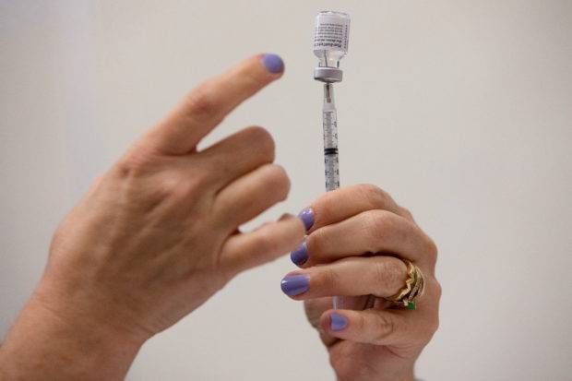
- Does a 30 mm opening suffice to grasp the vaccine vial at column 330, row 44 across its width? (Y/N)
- Y
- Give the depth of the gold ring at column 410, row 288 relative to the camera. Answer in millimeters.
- 404 mm
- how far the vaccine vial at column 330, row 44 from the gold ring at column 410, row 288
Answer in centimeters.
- 13.1 cm
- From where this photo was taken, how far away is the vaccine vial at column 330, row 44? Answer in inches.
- 15.5 in
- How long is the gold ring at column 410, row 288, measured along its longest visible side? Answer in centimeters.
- 2.1 cm
